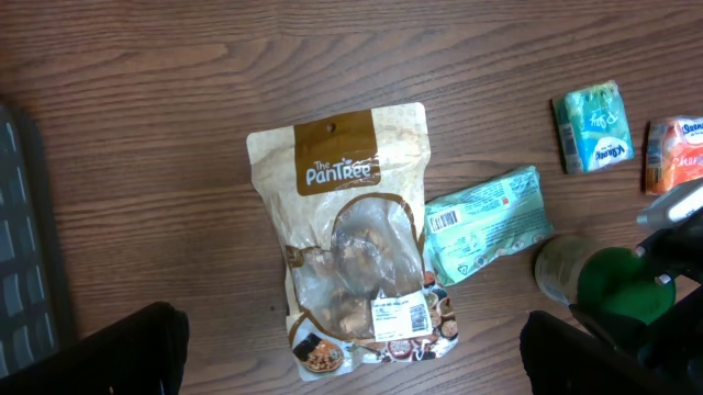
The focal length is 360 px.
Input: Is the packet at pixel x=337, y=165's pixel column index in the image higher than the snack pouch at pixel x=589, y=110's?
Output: No
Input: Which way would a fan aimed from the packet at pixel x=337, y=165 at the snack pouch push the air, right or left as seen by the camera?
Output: Right
